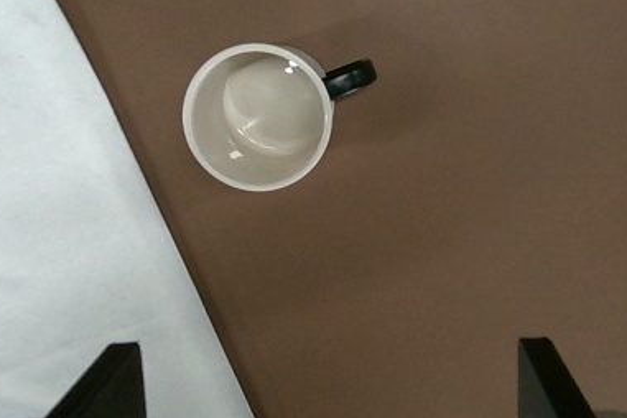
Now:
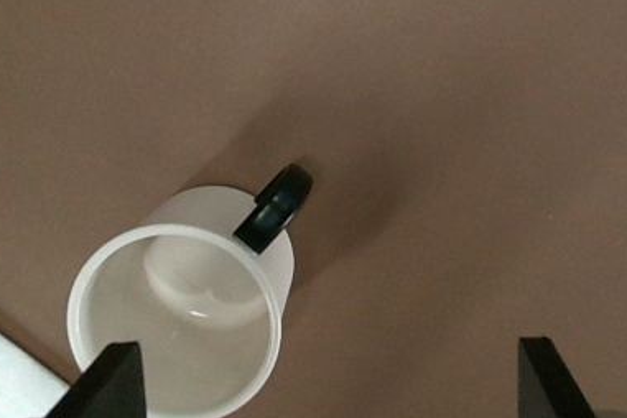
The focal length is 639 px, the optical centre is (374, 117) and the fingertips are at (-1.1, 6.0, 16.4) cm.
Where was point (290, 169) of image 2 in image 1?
[365, 62]
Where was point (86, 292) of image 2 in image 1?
[202, 79]
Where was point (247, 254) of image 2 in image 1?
[328, 94]
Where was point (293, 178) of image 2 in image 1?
[370, 66]
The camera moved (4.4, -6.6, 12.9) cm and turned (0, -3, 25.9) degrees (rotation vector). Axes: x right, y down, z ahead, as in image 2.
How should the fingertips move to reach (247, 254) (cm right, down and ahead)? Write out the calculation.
In image 1: (328, 94)
Lens distortion: small
Without the rotation = (328, 94) rotated by (0, 3, -25.9) degrees = (355, 109)
Shift in y = 109 - 254 = -145 px
Pixels from centre = 109 - 117 = -8 px
Depth = (focal length * move down - pixels from centre * move ahead) / shift = (639 * (-6.6) - (-8) * 12.9) / (-145) = (-4217.4 - (-103.2)) / (-145) = -4114.2 / (-145) = 28.4 cm
Right of the camera = (x - centre x) * depth / focal length = (247 - 374) * 28.4 / 639 = -5.6 cm
Down from the camera = (y - centre y) * depth / focal length = (254 - 117) * 28.4 / 639 = 6.1 cm
Offset = (right, down, depth) - fingertips = (-5.6, 6.1, 28.4) - (-1.1, 6.0, 16.4) = (-4.5, 0.1, 12.0) cm
Between the fingers? no
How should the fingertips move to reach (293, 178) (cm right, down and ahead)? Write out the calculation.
In image 1: (370, 66)
Lens distortion: small
Without the rotation = (370, 66) rotated by (0, 3, -25.9) degrees = (380, 65)
Shift in y = 65 - 178 = -113 px
Pixels from centre = 65 - 117 = -52 px
Depth = (focal length * move down - pixels from centre * move ahead) / shift = (639 * (-6.6) - (-52) * 12.9) / (-113) = (-4217.4 - (-670.8)) / (-113) = -3546.6 / (-113) = 31.4 cm
Right of the camera = (x - centre x) * depth / focal length = (293 - 374) * 31.4 / 639 = -4.0 cm
Down from the camera = (y - centre y) * depth / focal length = (178 - 117) * 31.4 / 639 = 3.0 cm
Offset = (right, down, depth) - fingertips = (-4.0, 3.0, 31.4) - (-1.1, 6.0, 16.4) = (-2.9, -3.0, 15.0) cm
Between the fingers? no
